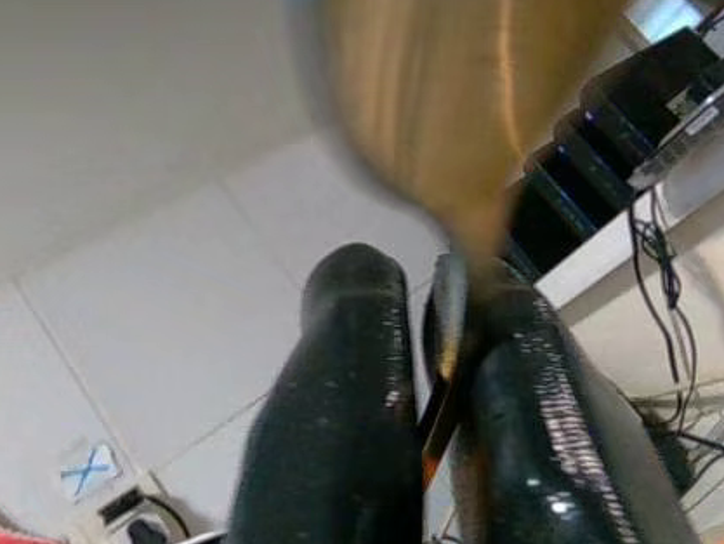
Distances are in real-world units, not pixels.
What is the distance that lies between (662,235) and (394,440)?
0.60 meters

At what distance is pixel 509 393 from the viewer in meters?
0.07

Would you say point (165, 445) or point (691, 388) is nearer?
point (691, 388)

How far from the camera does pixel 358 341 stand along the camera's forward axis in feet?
0.23

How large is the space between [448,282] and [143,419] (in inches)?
32.86

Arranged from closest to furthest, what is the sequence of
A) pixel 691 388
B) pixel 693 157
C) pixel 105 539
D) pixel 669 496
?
1. pixel 669 496
2. pixel 693 157
3. pixel 691 388
4. pixel 105 539

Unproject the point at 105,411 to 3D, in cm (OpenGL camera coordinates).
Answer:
(-30.9, -16.5, -84.8)

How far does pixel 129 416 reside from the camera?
2.796 feet

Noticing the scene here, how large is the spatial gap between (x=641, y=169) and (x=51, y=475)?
705mm

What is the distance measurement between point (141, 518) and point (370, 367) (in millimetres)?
810

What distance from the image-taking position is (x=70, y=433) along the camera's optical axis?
0.83 m

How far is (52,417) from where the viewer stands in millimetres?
834

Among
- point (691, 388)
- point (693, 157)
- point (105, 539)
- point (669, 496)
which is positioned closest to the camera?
point (669, 496)

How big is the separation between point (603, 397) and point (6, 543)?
0.84 metres

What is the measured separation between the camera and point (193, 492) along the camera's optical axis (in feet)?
2.74

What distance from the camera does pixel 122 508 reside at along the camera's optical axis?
2.649 ft

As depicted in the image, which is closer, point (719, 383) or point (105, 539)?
point (719, 383)

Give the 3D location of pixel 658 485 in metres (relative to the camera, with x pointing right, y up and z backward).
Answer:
(0.026, -0.019, -0.064)

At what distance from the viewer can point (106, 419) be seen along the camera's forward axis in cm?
84.5

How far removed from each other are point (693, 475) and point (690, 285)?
0.20 m

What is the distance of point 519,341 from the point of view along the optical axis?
2.79 inches

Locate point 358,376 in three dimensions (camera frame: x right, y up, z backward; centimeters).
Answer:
(0.0, -1.0, -6.6)

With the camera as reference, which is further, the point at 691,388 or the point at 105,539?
the point at 105,539
